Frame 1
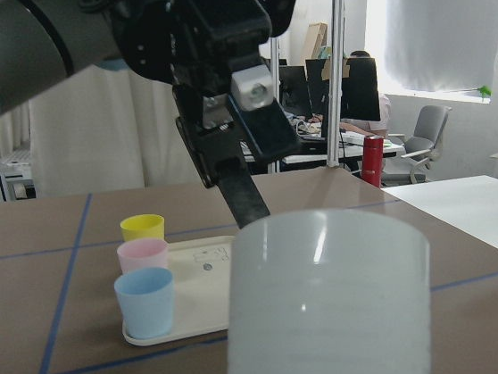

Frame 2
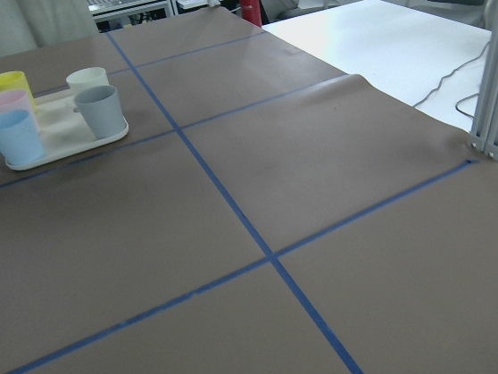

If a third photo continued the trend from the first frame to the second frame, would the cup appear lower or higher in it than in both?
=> Higher.
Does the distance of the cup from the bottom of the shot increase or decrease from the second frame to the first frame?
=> Decrease.
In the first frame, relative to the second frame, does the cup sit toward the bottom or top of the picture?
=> Bottom.
